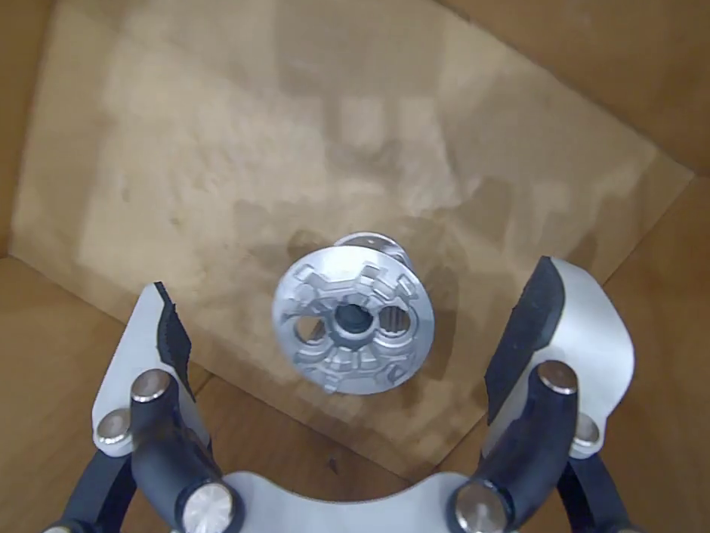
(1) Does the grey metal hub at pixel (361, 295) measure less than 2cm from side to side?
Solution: No
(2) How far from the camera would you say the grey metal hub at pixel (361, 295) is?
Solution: 12.9cm
